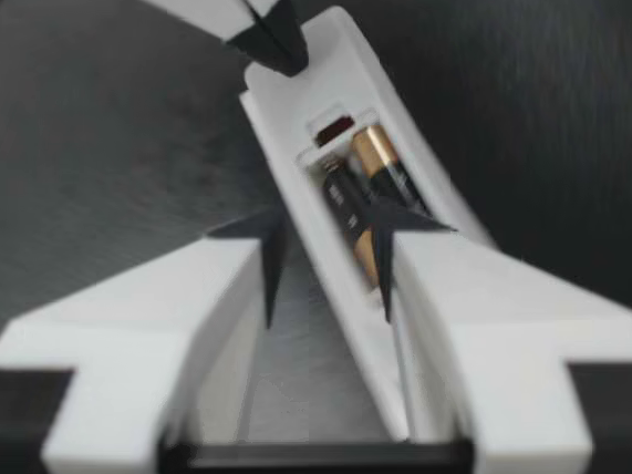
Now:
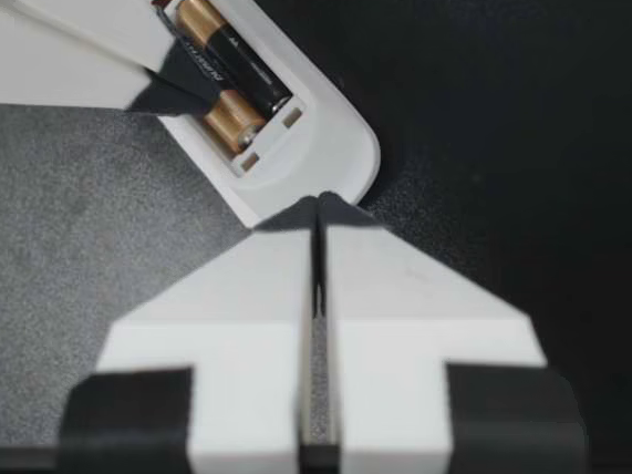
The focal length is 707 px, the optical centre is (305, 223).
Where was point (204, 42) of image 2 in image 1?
[370, 176]
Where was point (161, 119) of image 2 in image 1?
[303, 234]
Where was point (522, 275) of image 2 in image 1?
out of view
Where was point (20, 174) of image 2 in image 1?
[151, 250]
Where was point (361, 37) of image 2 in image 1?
[527, 208]
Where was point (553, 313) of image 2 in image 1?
out of view
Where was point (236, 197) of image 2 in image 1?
[357, 331]
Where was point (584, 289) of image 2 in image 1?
out of view
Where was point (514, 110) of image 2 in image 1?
out of view
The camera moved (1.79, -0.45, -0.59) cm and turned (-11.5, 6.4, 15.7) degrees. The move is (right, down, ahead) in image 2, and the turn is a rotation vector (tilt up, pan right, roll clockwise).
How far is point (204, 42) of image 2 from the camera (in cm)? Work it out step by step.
Same point in image 1: (370, 176)
Lens distortion: small
Corrected for the turn = (370, 176) rotated by (11.5, -6.4, -15.7) degrees = (257, 26)
Shift in x = 257 - 204 = 53 px
Pixels from centre = 257 - 305 = -48 px
Depth = (focal length * move right - pixels from centre * move ahead) / shift = (707 * 1.79 - (-48) * (-0.59)) / 53 = (1265.53 - 28.32) / 53 = 1237.21 / 53 = 23.3 cm
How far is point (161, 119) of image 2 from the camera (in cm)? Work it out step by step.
Same point in image 1: (303, 234)
Lens distortion: small
Corrected for the turn = (303, 234) rotated by (11.5, -6.4, -15.7) degrees = (207, 103)
Shift in x = 207 - 161 = 46 px
Pixels from centre = 207 - 305 = -98 px
Depth = (focal length * move right - pixels from centre * move ahead) / shift = (707 * 1.79 - (-98) * (-0.59)) / 46 = (1265.53 - 57.82) / 46 = 1207.71 / 46 = 26.3 cm
